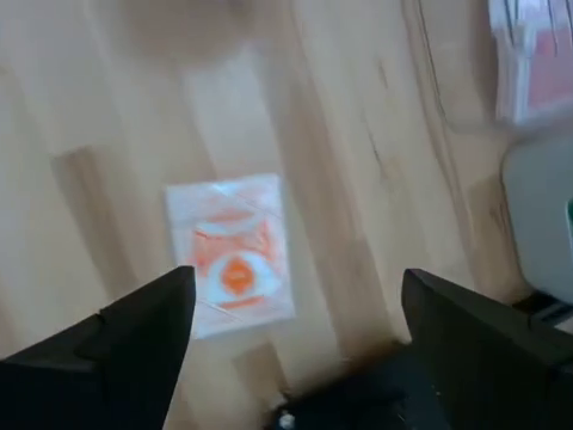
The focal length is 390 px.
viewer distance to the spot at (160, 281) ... 0.093 m.
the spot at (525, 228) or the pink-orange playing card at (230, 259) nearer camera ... The pink-orange playing card at (230, 259).
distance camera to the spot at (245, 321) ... 0.255 m.
